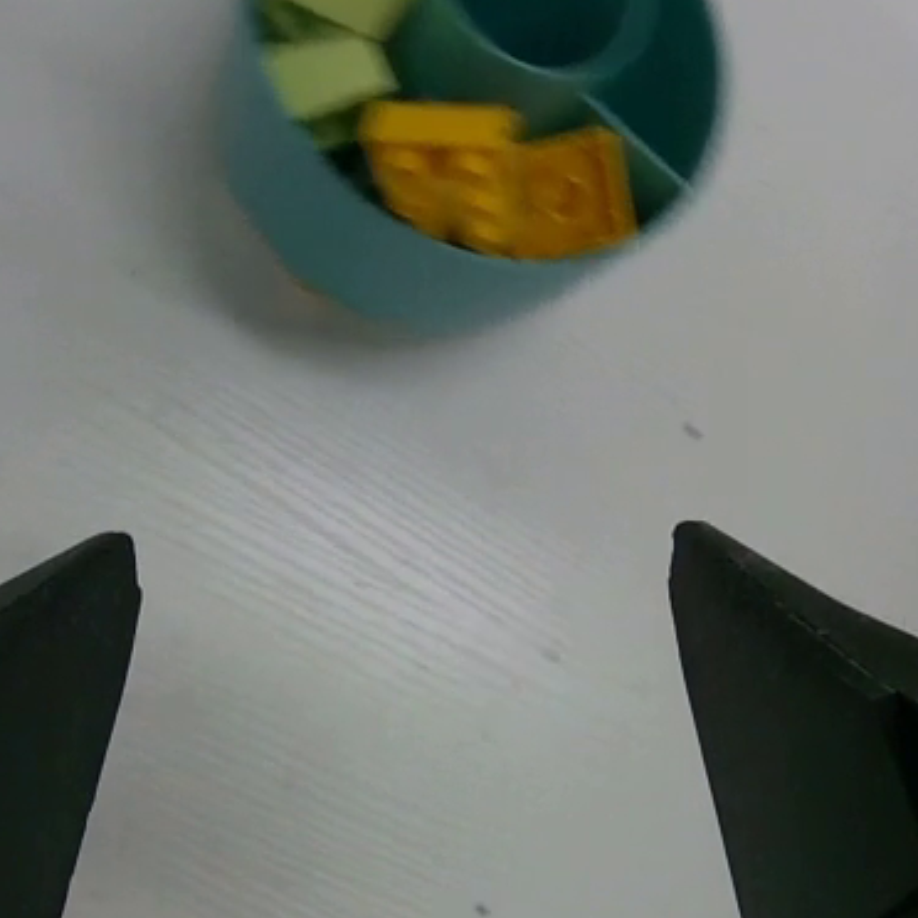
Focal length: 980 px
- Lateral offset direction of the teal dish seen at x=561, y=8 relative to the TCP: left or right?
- right
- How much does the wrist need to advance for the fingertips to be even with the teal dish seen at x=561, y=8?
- about 19.8 centimeters
